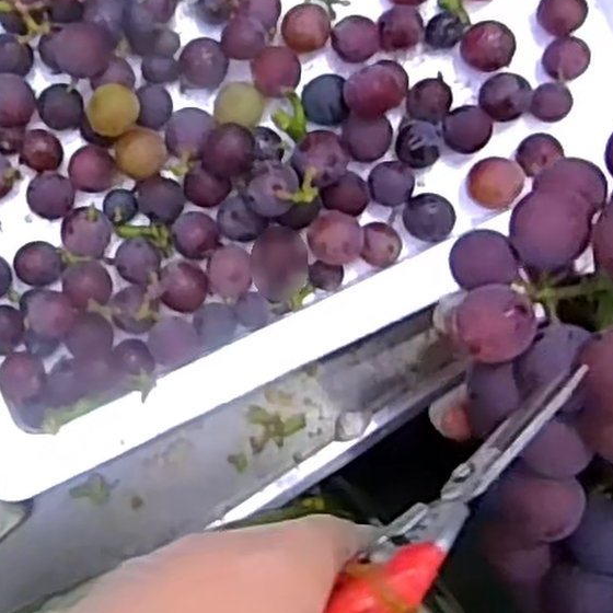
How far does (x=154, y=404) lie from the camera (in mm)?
430

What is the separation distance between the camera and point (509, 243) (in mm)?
335

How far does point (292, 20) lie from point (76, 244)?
170 mm

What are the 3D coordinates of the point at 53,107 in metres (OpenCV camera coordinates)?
(-0.137, -0.108, 0.432)

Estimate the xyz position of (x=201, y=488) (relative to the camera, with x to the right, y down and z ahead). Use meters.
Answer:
(-0.061, 0.102, 0.484)

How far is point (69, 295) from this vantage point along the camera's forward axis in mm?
434

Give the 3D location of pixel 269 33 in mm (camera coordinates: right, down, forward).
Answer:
(-21, -151, 454)

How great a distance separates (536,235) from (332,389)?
7.62 inches

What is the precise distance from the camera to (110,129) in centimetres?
42.3

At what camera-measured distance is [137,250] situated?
43.9 centimetres

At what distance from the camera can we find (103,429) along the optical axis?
0.43 meters

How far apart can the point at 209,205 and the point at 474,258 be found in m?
0.16

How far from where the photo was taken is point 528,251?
331 millimetres

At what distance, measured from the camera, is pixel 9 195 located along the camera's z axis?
1.481 feet

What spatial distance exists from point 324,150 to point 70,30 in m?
0.15

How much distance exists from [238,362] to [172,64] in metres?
0.17

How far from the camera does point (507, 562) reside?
1.212 feet
